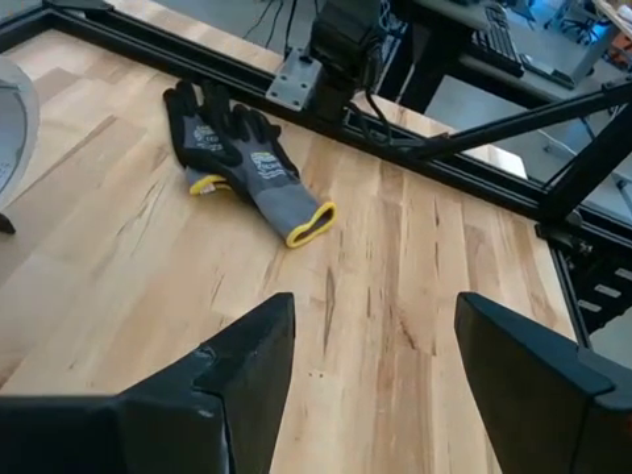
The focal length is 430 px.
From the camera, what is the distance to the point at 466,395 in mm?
373

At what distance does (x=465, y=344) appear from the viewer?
98mm

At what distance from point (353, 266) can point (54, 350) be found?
26.3 cm

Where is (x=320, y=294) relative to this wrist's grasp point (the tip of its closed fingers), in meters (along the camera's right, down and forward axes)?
(-0.012, 0.034, 0.293)

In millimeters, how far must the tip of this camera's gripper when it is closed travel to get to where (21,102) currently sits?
225

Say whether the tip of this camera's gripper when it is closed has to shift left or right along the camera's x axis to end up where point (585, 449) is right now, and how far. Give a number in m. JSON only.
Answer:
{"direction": "right", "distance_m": 0.022}

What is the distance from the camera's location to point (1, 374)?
28.0 centimetres

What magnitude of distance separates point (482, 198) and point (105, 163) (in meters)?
0.483

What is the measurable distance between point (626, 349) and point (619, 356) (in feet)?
0.246

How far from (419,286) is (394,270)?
3.1 centimetres

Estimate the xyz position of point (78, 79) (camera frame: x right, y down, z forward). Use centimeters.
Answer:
(-27.3, -18.1, 50.4)

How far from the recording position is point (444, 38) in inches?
40.06

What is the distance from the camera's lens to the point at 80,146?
0.435 m

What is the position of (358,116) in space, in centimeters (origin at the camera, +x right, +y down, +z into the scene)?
(6.1, -17.0, 60.1)

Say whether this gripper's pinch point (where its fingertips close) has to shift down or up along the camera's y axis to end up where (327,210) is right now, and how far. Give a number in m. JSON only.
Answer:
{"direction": "up", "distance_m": 0.049}

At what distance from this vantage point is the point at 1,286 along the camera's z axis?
1.043ft

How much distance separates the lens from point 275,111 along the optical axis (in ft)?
1.898

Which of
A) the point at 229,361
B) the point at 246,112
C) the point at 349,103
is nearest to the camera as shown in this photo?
the point at 229,361

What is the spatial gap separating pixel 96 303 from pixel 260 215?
0.176 meters

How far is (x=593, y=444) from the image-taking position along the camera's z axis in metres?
0.056

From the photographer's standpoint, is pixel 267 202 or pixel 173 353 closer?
pixel 173 353

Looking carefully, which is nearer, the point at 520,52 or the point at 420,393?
the point at 420,393

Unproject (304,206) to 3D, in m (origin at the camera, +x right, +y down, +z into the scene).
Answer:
(-0.011, -0.032, 0.451)

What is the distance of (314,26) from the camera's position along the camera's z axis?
1.677 feet

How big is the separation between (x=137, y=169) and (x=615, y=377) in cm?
44.8

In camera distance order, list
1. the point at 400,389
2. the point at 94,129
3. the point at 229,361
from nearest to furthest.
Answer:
the point at 229,361
the point at 400,389
the point at 94,129

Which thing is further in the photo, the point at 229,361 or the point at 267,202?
the point at 267,202
